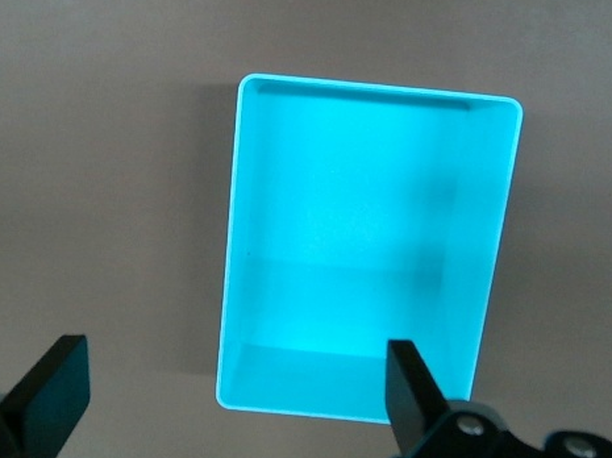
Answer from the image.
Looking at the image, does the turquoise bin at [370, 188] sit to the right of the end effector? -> yes
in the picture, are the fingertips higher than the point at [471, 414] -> Yes.
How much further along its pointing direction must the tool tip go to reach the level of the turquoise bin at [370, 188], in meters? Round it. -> About 0.38 meters.
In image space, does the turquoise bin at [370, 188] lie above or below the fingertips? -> Above.
